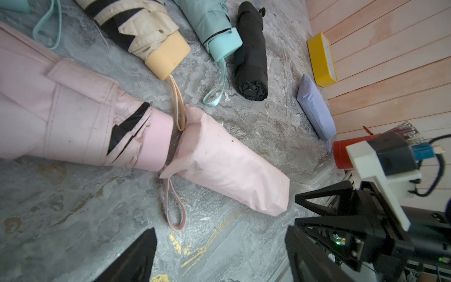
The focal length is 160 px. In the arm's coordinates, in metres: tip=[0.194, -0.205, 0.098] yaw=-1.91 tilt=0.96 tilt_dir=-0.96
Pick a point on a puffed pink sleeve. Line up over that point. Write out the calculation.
Puffed pink sleeve: pixel (232, 171)
Going straight down, the gripper lands at: (168, 216)
Gap right in the image ≈ 0.050 m
Gap up in the image ≈ 0.042 m
Image right, in the arm's axes = (cos(yaw), sin(yaw)) = (cos(-1.91), sin(-1.91)) = (-0.333, -0.943)
Image up, in the arm's axes = (-sin(yaw), cos(yaw)) = (0.943, -0.333)
Move = gap right × image right + gap up × image up = 0.050 × (-0.333, -0.943) + 0.042 × (0.943, -0.333) = (0.023, -0.061) m
Goal = tip + move = (0.194, -0.205) + (0.023, -0.061) = (0.217, -0.266) m
Distance to move = √(0.023² + (-0.061)²) = 0.065 m
Already lined up (within 0.02 m)? 0.065 ≥ 0.02, so no
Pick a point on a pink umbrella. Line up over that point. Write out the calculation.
Pink umbrella: pixel (80, 114)
Going straight down, the gripper lands at: (168, 216)
Gap right in the image ≈ -0.076 m
Gap up in the image ≈ 0.066 m
Image right, in the arm's axes = (cos(yaw), sin(yaw)) = (cos(-1.91), sin(-1.91)) = (-0.333, -0.943)
Image up, in the arm's axes = (-sin(yaw), cos(yaw)) = (0.943, -0.333)
Move = gap right × image right + gap up × image up = -0.076 × (-0.333, -0.943) + 0.066 × (0.943, -0.333) = (0.088, 0.050) m
Goal = tip + move = (0.194, -0.205) + (0.088, 0.050) = (0.282, -0.155) m
Distance to move = √(0.088² + 0.050²) = 0.101 m
Already lined up (within 0.02 m)? 0.101 ≥ 0.02, so no
